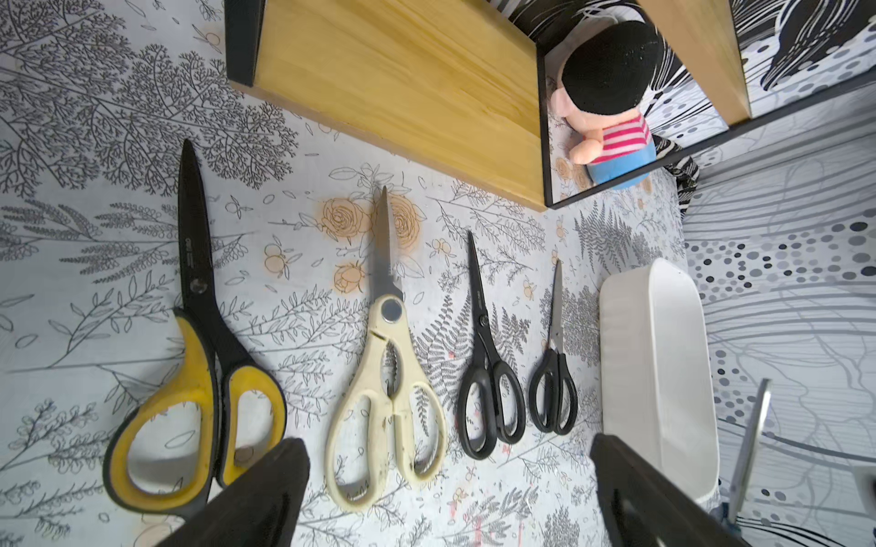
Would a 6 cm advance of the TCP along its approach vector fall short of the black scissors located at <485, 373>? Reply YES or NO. YES
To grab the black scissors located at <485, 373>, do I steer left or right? right
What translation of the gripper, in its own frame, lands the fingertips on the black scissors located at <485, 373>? 3.5 cm to the right, 9.2 cm down, 12.8 cm forward
